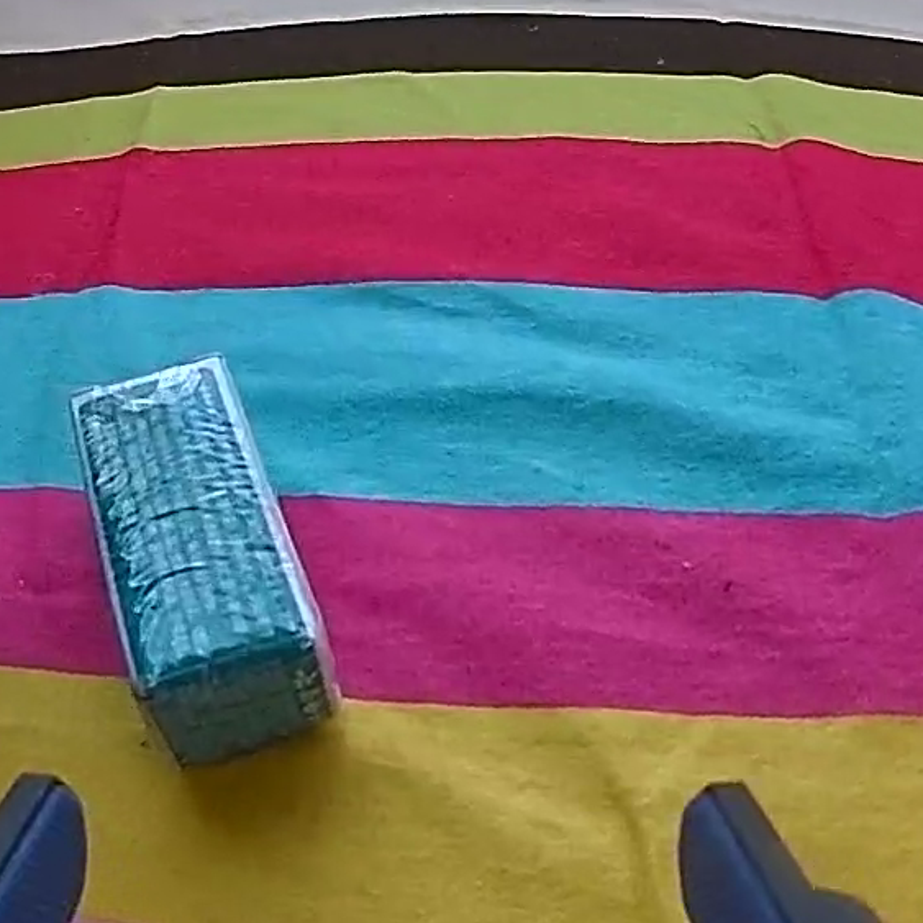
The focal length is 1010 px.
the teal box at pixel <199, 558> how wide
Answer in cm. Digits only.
3.0
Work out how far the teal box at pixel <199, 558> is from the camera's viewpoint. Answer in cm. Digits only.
15.6
